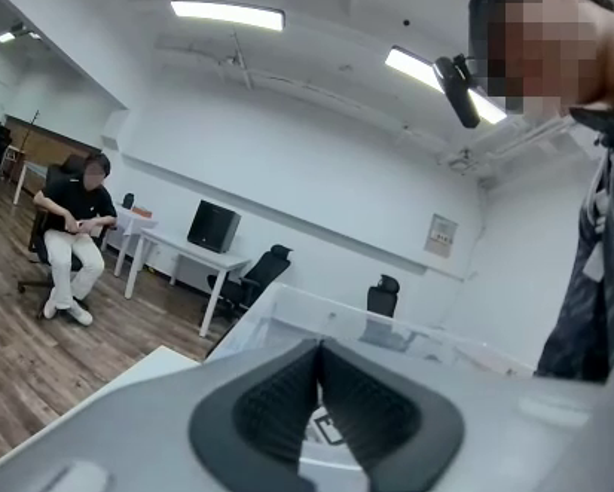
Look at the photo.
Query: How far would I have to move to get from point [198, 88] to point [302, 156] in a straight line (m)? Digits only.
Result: 2.04
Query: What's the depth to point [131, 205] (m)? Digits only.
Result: 2.71
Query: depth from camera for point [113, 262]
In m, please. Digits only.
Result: 2.60
